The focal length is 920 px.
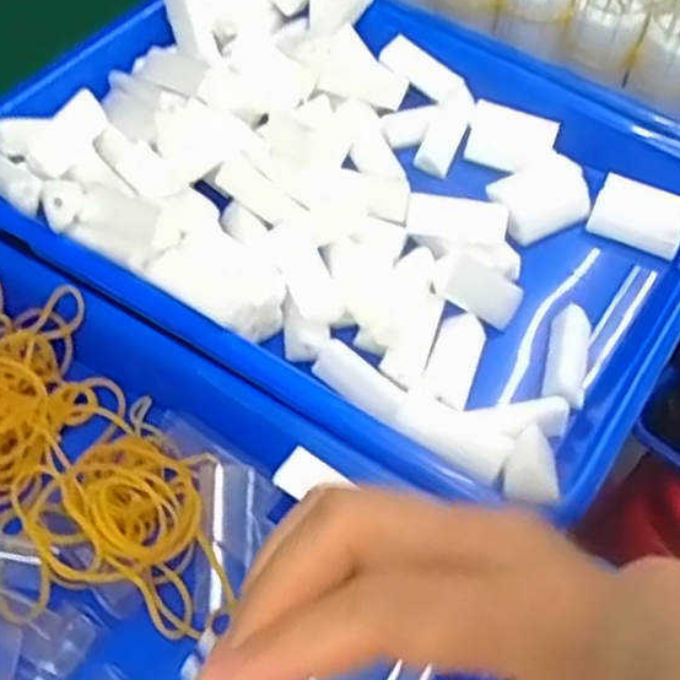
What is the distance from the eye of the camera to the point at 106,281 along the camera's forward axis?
1.286ft

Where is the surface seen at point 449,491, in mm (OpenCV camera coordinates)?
(42, 58, 347)

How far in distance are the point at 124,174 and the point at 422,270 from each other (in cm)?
14.7

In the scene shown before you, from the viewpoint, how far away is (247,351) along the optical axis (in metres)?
0.37

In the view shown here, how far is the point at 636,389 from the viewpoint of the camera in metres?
0.40

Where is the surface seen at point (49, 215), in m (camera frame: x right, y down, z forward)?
(-0.125, -0.054, 0.398)

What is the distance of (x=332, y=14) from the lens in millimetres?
522

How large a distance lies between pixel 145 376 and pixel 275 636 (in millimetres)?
202

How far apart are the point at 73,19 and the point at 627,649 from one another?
4.548 feet

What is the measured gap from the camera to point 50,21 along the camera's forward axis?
54.12 inches

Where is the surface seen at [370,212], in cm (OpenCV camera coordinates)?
(1.4, -6.0, 43.8)

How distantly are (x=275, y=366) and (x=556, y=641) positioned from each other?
19.0cm

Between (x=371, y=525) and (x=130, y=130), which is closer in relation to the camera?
(x=371, y=525)

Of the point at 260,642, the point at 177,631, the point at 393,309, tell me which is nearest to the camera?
the point at 260,642

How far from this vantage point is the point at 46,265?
1.314ft

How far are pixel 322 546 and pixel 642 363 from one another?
10.00 inches

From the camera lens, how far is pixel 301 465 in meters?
0.35

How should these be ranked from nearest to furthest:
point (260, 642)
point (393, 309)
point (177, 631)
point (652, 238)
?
point (260, 642)
point (177, 631)
point (393, 309)
point (652, 238)

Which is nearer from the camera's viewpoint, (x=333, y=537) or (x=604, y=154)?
(x=333, y=537)

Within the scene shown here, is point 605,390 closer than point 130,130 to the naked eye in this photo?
Yes

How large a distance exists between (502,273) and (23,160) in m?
0.23

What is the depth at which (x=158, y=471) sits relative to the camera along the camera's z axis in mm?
351

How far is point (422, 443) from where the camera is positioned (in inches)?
14.05
